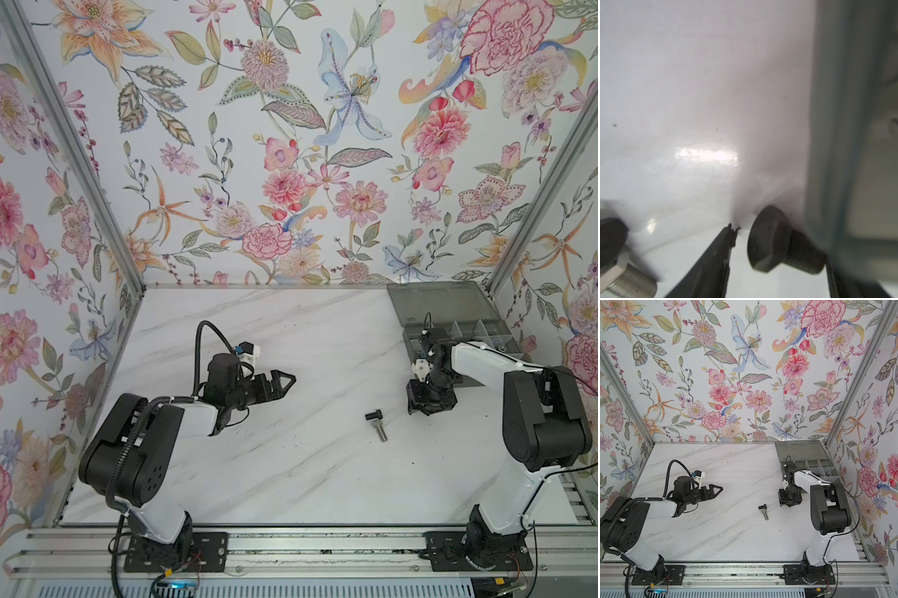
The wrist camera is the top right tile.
Operator: Relative to the camera, is the surface at (808,120) farther off than the surface at (613,227)? Answer yes or no.
Robot: No
Operator: the camera and the surface at (628,26) less than 9.6 cm apart? Answer yes or no.
Robot: Yes
Operator: From the camera, how far is the surface at (783,190) (centimetres)? Roughly is fine.
Robot: Approx. 8 cm
Operator: Measure the straight-line distance from the surface at (628,26) to the surface at (705,110). Answer in centimetres. Roughly is fine.
Robot: Approx. 4 cm
Operator: How much is the distance from the surface at (613,227) to the surface at (783,190) (centimetres)? Roughly is fine.
Robot: Approx. 11 cm
Operator: Find the depth of the surface at (610,74). Answer in centimetres. Roughly is fine.
Robot: Approx. 7 cm
Operator: Depth to the surface at (705,110), please. Answer in centimetres. Roughly is fine.
Robot: Approx. 7 cm
Operator: From the camera, how far is the surface at (712,35) (centimetres)? Roughly is fine.
Robot: Approx. 6 cm
